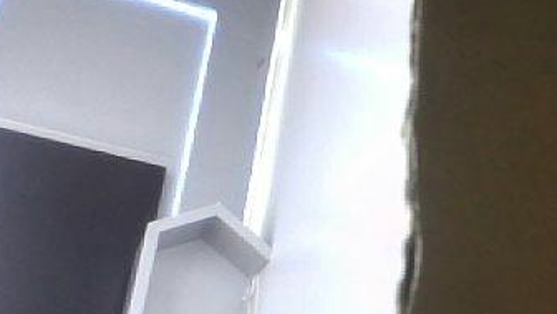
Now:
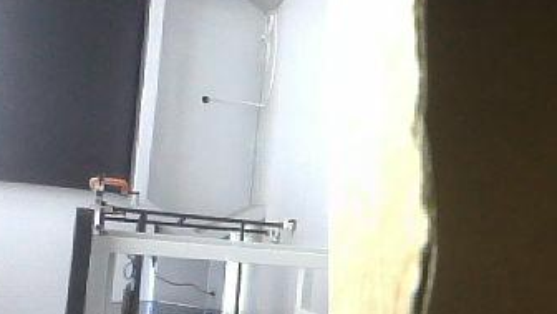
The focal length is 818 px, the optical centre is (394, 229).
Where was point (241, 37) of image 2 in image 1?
[221, 300]
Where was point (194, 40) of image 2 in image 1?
[175, 303]
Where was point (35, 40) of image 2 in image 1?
[16, 302]
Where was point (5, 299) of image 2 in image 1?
out of view
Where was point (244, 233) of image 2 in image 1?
out of view
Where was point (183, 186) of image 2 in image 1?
out of view
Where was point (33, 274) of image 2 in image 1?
out of view
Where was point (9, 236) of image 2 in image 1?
out of view
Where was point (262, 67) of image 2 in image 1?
out of view
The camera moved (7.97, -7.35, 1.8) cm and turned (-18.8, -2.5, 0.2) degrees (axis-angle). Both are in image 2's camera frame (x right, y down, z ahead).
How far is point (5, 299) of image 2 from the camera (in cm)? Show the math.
Same point in image 1: out of view, so can't triangulate
Depth ~ 509.2 cm
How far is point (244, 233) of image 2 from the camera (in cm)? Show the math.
Same point in image 1: out of view, so can't triangulate
Depth ~ 483.1 cm
